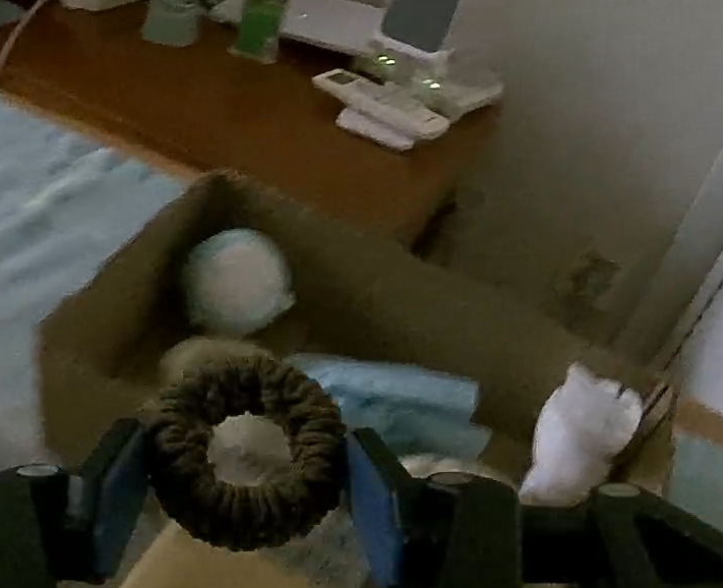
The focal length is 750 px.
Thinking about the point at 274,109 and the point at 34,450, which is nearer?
the point at 34,450

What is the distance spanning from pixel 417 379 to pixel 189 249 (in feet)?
0.383

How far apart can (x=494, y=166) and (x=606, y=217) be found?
0.159 m

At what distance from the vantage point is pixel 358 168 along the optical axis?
0.647 metres

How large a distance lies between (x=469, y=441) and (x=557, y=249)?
721mm

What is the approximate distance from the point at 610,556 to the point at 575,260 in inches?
37.04

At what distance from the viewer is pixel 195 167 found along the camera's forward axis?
59.3cm

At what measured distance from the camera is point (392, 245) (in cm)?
32.7

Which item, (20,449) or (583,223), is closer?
(20,449)

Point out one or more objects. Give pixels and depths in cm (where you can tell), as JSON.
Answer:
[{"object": "open cardboard box", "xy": [112, 322], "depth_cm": 28.4}, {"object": "pale ball", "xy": [239, 282], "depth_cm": 30.9}, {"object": "wooden nightstand", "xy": [234, 99], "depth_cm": 68.4}, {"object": "white plush", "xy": [585, 434], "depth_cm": 28.6}, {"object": "dark brown scrunchie", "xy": [246, 452]}]

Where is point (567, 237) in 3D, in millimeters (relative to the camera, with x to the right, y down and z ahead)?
(273, -72, 970)

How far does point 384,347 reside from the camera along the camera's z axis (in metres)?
0.349

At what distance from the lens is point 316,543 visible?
0.751ft

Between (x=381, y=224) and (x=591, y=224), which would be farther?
(x=591, y=224)

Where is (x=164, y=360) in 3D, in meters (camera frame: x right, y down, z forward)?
(-0.083, 0.029, 0.312)

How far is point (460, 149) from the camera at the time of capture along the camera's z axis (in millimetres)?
742

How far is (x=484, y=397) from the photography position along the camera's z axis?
1.124ft

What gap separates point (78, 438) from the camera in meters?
0.255
